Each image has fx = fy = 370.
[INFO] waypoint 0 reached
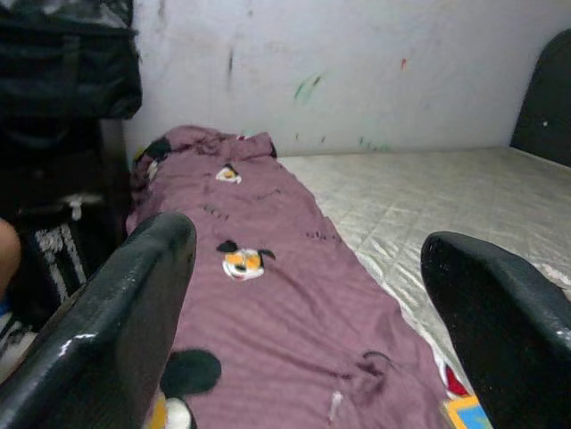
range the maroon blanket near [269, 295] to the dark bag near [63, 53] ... 70.6 cm
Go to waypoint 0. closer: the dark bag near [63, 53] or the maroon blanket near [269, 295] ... the maroon blanket
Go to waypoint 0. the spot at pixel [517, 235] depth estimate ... 98.2 cm
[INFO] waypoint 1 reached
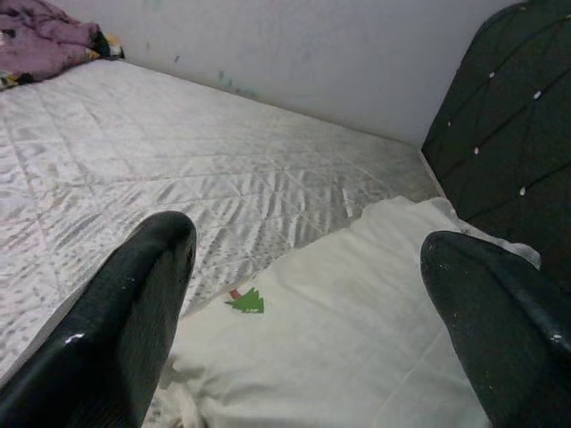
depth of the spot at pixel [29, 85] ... 102.9 cm
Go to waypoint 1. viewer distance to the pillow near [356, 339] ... 35.8 cm
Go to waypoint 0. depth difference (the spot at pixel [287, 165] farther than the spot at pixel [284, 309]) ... 76.7 cm
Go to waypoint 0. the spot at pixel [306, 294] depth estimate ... 66.6 cm
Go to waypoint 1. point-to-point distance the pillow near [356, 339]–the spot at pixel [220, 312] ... 14.7 cm
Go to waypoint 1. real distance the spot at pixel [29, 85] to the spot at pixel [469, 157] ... 126.8 cm
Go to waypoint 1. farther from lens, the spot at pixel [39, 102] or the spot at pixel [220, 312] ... the spot at pixel [39, 102]
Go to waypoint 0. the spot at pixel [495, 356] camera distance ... 7.1 cm
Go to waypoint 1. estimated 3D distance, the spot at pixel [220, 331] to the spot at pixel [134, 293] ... 33.3 cm
